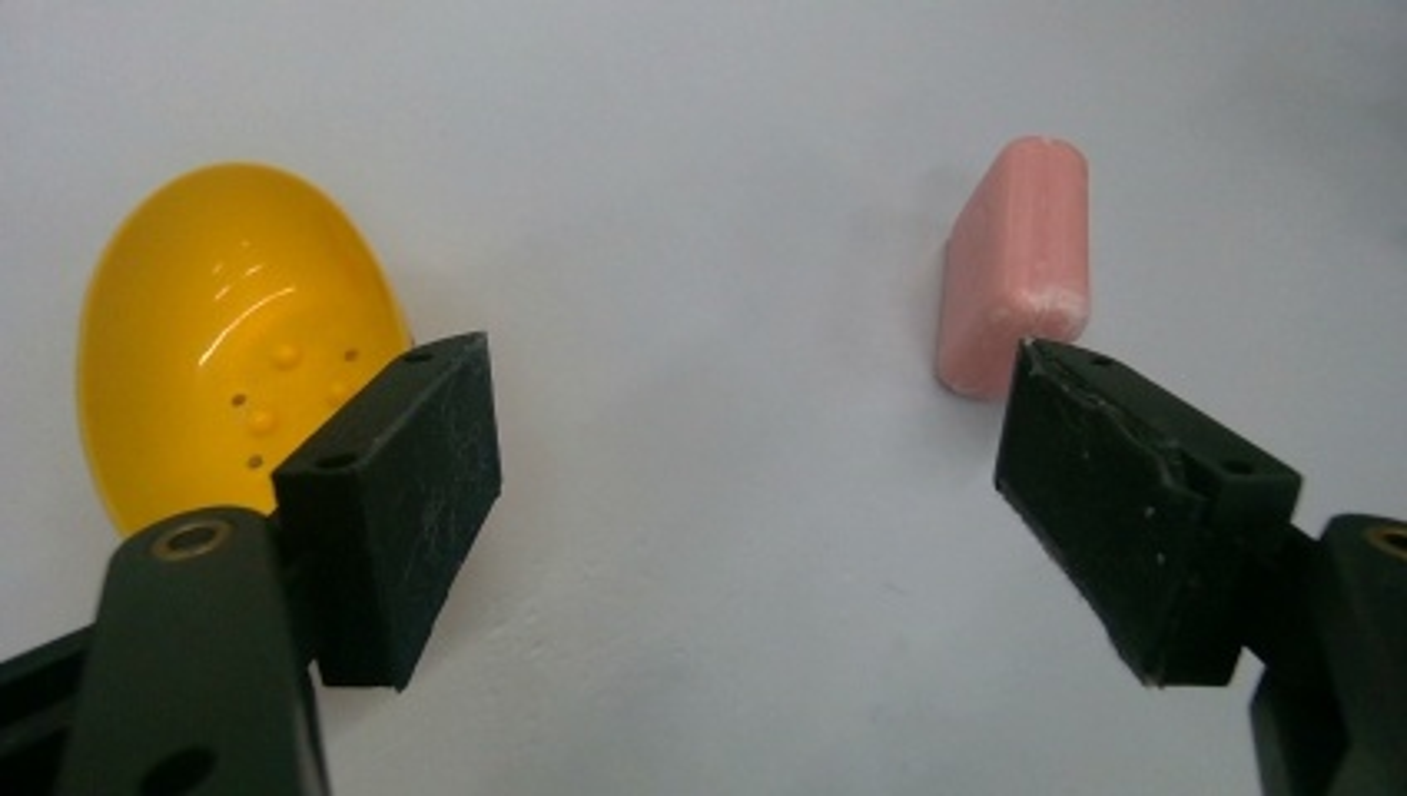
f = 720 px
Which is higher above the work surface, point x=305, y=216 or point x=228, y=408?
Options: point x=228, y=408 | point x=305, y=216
point x=305, y=216
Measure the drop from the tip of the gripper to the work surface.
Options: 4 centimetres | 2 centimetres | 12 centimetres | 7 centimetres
12 centimetres
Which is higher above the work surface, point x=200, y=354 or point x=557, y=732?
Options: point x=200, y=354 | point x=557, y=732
point x=200, y=354
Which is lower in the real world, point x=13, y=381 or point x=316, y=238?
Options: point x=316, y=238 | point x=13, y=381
point x=13, y=381
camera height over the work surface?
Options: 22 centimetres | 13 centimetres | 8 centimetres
22 centimetres
